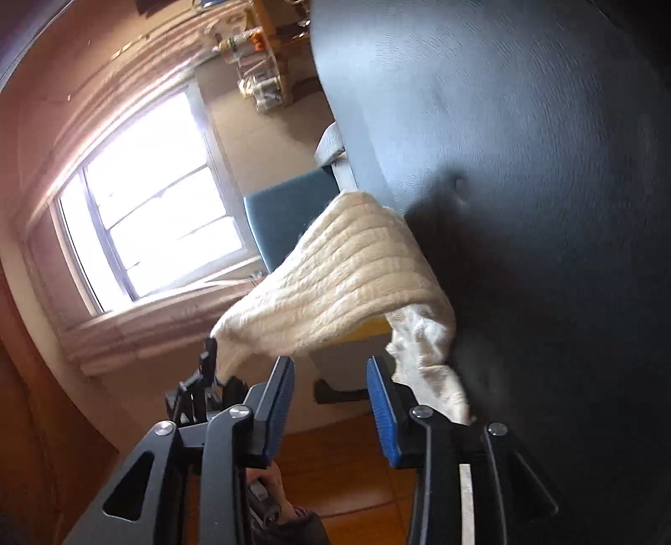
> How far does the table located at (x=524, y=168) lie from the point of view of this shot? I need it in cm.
Approx. 5.8 cm.
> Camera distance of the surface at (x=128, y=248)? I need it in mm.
Approx. 1246 mm.
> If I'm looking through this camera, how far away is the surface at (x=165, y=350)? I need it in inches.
Approx. 50.4 in.
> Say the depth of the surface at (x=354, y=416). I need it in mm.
Approx. 1836 mm.
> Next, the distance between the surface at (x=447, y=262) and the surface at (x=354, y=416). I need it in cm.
Approx. 195.5 cm.
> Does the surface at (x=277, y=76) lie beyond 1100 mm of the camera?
No.
